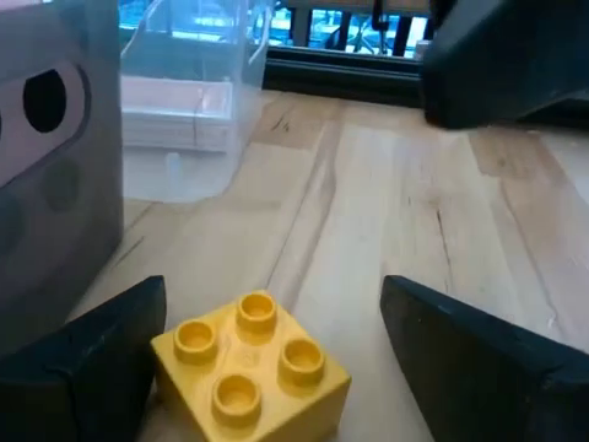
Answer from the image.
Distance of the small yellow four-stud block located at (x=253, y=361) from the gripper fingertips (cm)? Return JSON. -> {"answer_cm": 3.0}
